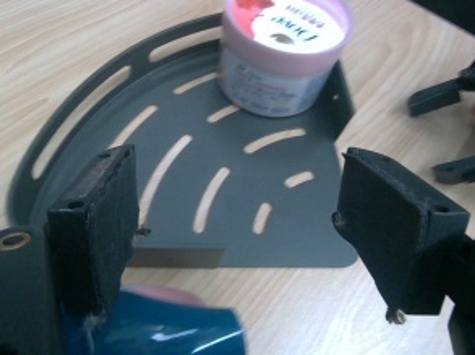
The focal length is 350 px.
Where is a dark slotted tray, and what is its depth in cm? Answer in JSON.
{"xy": [234, 164], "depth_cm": 26.6}
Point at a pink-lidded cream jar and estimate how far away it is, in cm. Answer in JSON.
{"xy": [287, 23], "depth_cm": 25.0}
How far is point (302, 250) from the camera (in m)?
0.234
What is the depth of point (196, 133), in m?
0.278
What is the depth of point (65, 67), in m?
0.305
